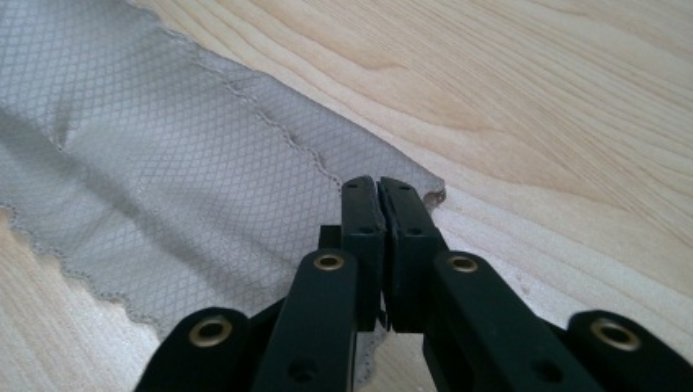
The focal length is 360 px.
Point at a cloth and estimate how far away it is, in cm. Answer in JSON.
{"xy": [177, 165], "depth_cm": 12.1}
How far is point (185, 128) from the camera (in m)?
0.129
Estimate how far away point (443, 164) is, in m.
0.144
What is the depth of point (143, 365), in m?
0.110
